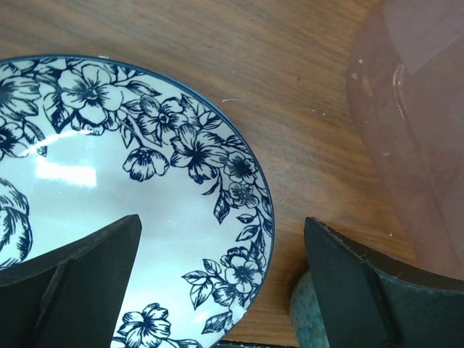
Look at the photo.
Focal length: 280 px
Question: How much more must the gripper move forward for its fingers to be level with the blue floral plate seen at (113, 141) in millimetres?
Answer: Approx. 40 mm.

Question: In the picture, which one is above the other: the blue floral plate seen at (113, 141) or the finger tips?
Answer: The blue floral plate seen at (113, 141).

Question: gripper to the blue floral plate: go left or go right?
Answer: Left.

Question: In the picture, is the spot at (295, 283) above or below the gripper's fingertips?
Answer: Below.

